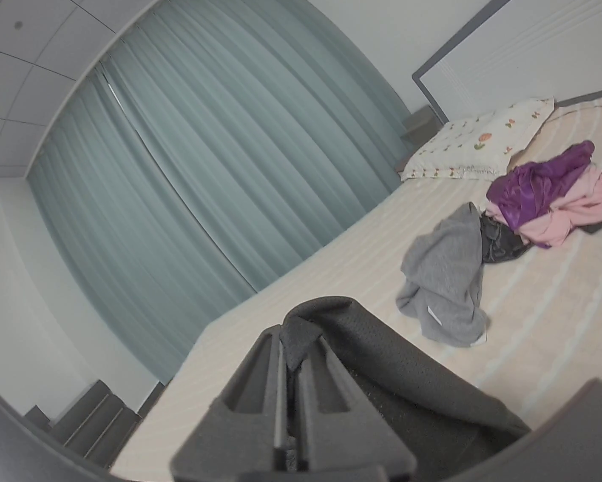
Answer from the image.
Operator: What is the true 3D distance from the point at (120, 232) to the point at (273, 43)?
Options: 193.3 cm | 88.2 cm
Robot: 193.3 cm
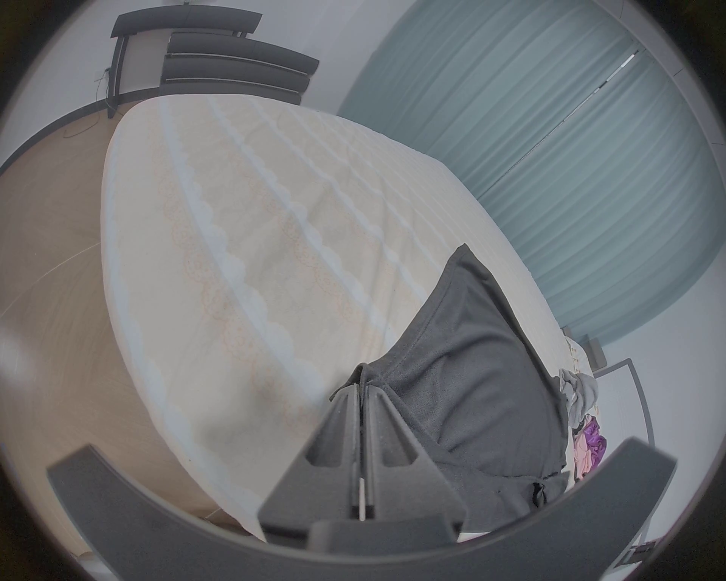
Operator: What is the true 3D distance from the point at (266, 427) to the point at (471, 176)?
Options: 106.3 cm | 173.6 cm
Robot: 173.6 cm
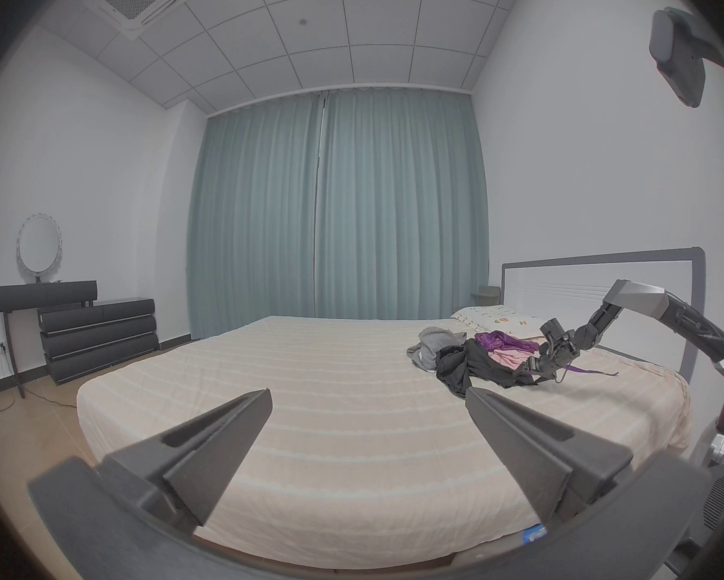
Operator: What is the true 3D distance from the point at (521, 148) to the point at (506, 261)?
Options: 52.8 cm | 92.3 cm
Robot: 92.3 cm
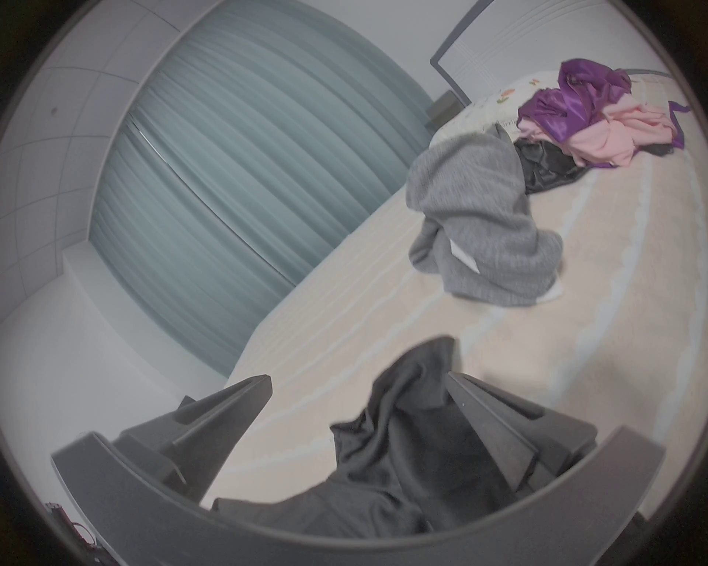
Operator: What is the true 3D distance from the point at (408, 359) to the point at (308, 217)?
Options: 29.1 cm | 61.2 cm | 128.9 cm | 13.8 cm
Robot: 128.9 cm
